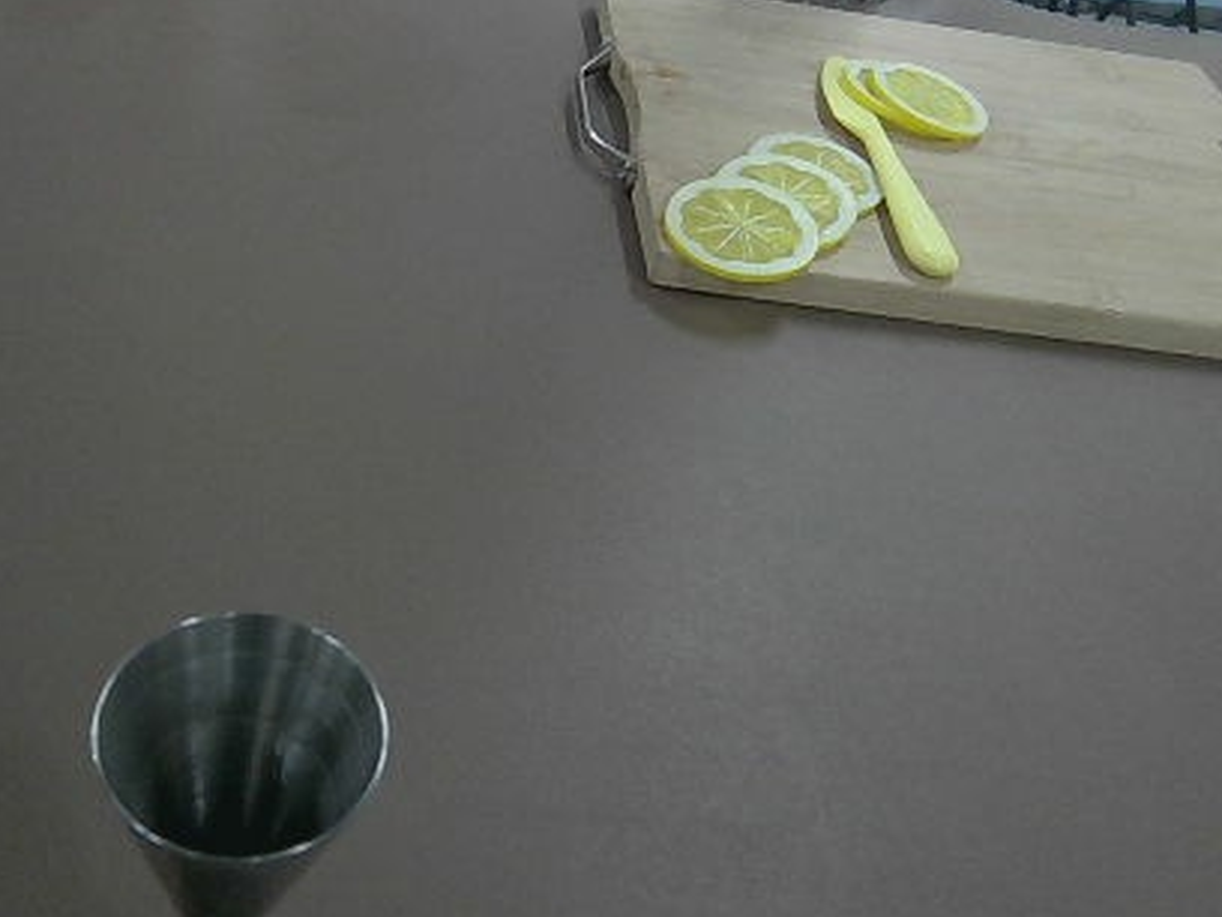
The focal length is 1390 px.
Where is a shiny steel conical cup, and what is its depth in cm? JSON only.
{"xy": [238, 741], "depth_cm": 25.4}
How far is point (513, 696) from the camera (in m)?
0.381
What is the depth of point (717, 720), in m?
0.386
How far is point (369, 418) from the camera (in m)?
0.456
